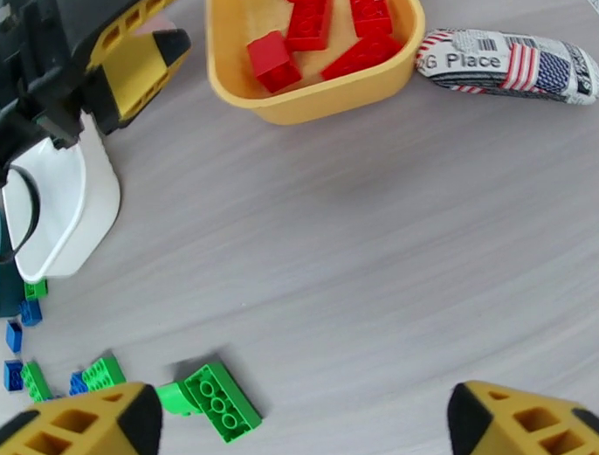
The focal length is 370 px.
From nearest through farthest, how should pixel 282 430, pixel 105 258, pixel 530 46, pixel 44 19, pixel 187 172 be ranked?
pixel 44 19
pixel 530 46
pixel 282 430
pixel 187 172
pixel 105 258

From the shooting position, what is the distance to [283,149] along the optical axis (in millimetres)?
295

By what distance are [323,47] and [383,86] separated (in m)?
0.083

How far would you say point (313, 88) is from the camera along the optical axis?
0.227 metres

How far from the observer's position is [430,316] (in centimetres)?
24.1

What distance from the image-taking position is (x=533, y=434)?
0.056 meters

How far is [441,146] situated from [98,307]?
14.39 inches

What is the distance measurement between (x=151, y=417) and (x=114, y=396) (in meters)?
0.014

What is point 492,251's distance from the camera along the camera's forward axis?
0.760ft

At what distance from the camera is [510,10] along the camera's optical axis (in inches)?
9.81

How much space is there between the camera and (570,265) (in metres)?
0.209

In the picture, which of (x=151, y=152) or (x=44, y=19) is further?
(x=151, y=152)

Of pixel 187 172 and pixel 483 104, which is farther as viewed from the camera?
pixel 187 172

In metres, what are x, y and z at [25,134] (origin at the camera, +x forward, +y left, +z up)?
(0.132, 0.132, 0.044)

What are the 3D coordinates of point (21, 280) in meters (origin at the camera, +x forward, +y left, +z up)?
(0.383, 0.381, -0.072)

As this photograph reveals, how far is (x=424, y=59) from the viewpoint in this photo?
0.774 feet

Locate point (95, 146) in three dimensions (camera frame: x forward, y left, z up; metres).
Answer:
(0.326, 0.210, 0.082)

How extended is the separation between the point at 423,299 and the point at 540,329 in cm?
9.4

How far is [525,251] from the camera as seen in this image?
223mm

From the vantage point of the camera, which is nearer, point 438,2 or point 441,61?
point 441,61

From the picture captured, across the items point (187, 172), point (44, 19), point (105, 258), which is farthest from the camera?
point (105, 258)

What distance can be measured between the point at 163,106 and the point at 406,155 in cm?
24.9

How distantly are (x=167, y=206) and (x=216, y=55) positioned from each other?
14.6cm
